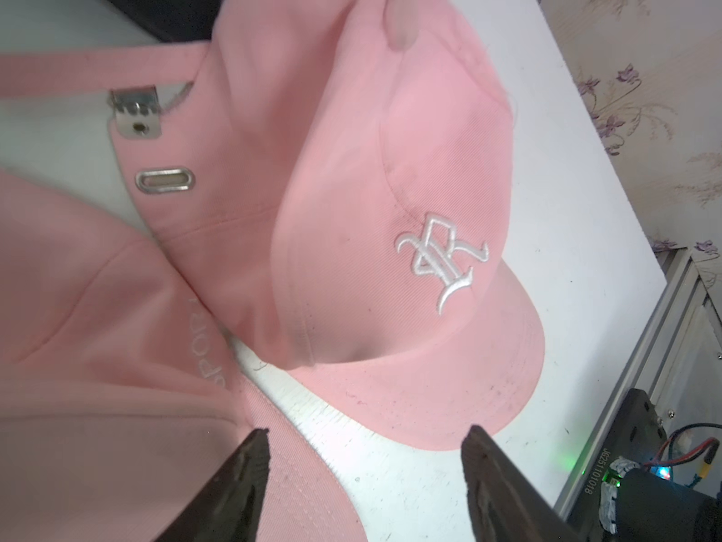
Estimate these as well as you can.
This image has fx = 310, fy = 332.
### Looking from the camera, should the label 'the small metal buckle @ (163,180) is on the right of the pink baseball cap @ (333,234)' be rejected?
yes

### Using the usual image convention with the origin at the top-left corner, which has a smaller row index: the small metal buckle @ (163,180) or the strap @ (72,73)?
the strap

### Suppose the pink baseball cap @ (333,234) is dragged straight away from the small metal buckle @ (163,180). Which way does it move in the camera's view, right or left?
right

### For the strap @ (72,73) to be deleted by the crop, which half of the frame should be trimmed off, right or left?
left

### Starting a slow upward pan at the bottom of the picture, which would a viewer see before the other: the strap @ (72,73) or the pink baseball cap @ (333,234)?
the pink baseball cap

